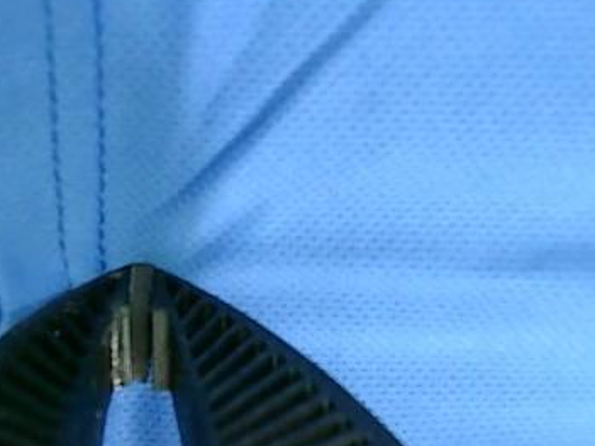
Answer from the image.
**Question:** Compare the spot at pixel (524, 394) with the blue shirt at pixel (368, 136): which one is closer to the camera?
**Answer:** The blue shirt at pixel (368, 136).

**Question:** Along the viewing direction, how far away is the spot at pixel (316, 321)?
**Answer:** 14.4 centimetres.

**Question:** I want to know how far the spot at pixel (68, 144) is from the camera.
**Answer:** 12.6 centimetres.

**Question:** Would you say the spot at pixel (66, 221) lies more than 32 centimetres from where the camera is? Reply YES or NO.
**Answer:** NO.

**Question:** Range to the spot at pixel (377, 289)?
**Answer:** 14.4 centimetres.

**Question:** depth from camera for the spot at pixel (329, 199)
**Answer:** 13.3 centimetres.

